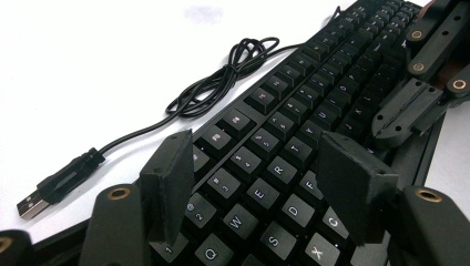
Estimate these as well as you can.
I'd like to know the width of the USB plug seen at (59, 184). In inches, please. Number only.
0.5

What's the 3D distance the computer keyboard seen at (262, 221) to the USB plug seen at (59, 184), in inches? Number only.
4.3

